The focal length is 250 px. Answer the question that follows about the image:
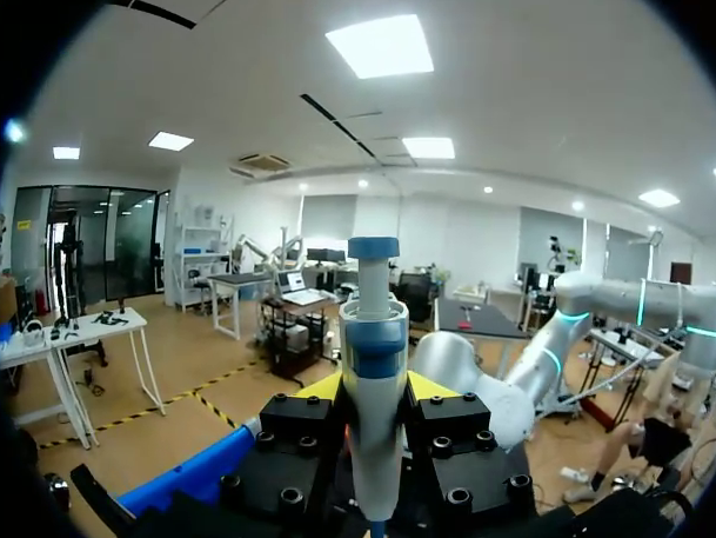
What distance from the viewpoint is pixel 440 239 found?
5.05 meters

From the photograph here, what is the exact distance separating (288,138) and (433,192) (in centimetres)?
310.4

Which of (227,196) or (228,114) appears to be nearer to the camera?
(228,114)

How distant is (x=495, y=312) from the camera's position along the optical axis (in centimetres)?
224.7

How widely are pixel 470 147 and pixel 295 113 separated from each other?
2067 millimetres

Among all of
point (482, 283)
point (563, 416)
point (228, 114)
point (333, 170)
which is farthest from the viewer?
point (333, 170)

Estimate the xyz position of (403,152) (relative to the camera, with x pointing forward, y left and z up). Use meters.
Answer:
(3.139, -0.610, 1.613)

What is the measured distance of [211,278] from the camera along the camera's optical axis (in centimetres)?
294.7

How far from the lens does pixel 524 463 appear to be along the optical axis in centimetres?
40.4

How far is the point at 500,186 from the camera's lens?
11.489ft

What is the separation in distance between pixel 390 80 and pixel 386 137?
116.6cm

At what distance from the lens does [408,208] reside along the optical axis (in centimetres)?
527.7

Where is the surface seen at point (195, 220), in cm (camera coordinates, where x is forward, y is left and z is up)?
(392.0, 305.8, 93.3)

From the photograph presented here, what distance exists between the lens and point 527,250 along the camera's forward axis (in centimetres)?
438.6

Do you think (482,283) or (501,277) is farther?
(501,277)

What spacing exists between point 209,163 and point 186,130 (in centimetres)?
148.0

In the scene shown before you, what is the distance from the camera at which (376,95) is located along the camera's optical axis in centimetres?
181.3

